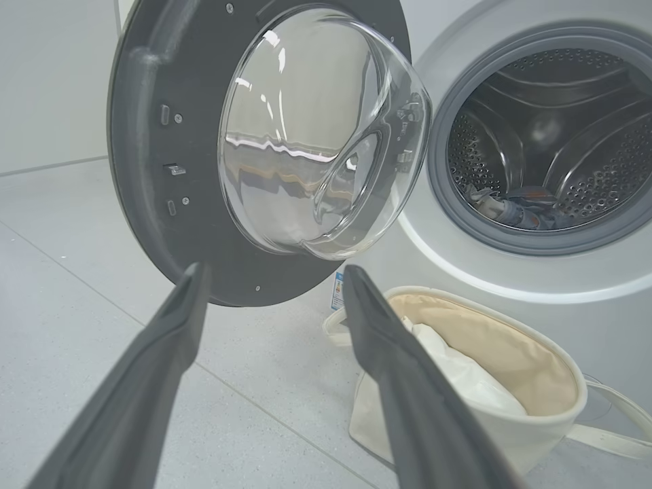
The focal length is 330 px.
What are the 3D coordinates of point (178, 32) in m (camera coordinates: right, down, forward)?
(-0.121, -0.175, 0.256)

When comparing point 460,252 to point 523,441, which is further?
point 460,252

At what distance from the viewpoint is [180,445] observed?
1.818ft

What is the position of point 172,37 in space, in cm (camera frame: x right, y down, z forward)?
(-12.6, -17.1, 25.5)

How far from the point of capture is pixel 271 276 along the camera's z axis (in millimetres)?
468

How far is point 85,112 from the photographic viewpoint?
1596 mm

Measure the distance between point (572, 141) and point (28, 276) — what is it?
1.498m

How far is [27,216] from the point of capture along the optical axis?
123.6 centimetres

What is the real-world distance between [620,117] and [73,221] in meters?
1.714

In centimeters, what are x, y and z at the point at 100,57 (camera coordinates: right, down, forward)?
(-116.9, -97.6, 155.9)

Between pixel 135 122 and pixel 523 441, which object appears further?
pixel 523 441

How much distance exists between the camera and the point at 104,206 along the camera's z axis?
1.359 meters

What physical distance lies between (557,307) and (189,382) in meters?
0.690

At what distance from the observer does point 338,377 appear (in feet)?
2.394

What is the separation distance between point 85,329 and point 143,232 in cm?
65.0

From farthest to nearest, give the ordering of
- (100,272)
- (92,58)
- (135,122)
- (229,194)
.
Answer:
1. (92,58)
2. (100,272)
3. (229,194)
4. (135,122)

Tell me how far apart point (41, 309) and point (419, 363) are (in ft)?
3.526

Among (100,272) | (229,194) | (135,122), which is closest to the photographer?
(135,122)

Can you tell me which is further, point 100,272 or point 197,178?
point 100,272

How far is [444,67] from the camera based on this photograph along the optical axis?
553 mm

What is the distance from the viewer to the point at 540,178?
857 millimetres

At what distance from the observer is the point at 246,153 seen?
337mm

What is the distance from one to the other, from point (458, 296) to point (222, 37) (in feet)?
1.940
